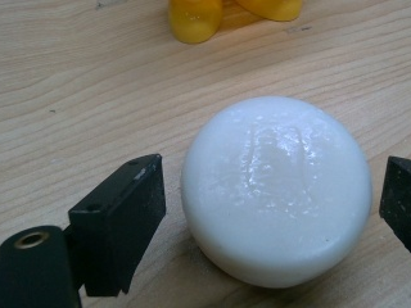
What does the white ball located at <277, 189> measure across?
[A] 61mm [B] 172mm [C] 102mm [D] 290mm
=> A
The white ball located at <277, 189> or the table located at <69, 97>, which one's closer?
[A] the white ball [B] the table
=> A
